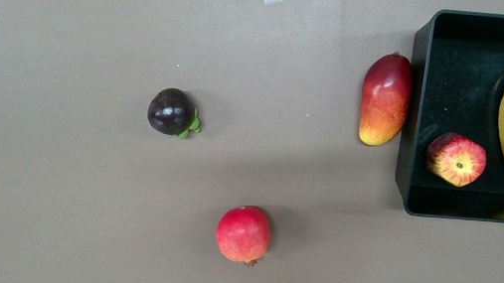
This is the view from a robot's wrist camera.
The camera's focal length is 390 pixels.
A grasp on the dark purple fruit at (x=172, y=113) requires a jaw opening of about 6.1 cm.
From the image, the width of the red apple at (x=456, y=158) is estimated at 7.6 cm.
